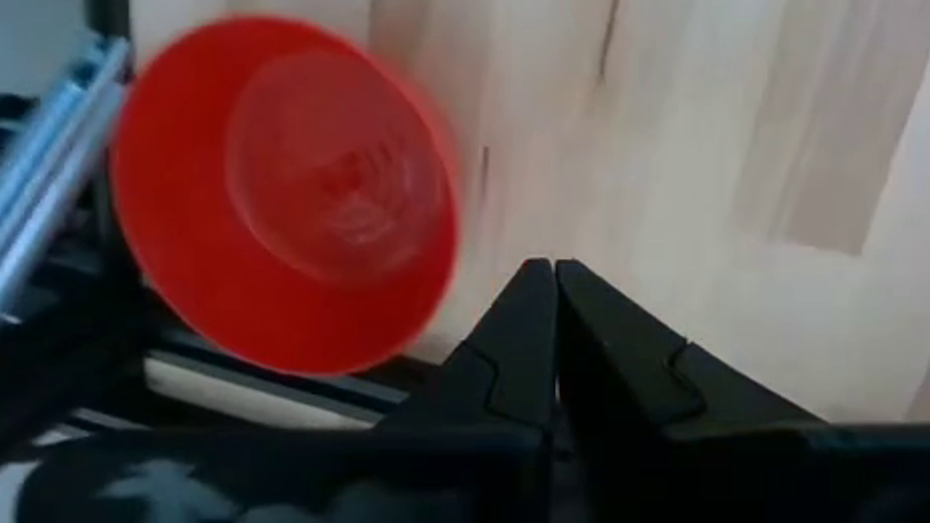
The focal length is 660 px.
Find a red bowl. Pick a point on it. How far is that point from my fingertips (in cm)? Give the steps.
Where the fingertips would meet: at (567, 294), depth ~ 10.9 cm
Red bowl: at (286, 198), depth ~ 25.0 cm
Forward = object depth - fingertip depth = 25.0 - 10.9 = 14.1 cm
Right of the fingertips ~ -9.3 cm
Down from the fingertips ~ -1.3 cm
Total distance = sqrt(forward**2 + right**2 + down**2) = sqrt(14.1**2 + (-9.3)**2 + (-1.3)**2) = 16.9 cm
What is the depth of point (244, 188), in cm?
25.0
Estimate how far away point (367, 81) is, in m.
0.229
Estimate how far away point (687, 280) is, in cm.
22.6
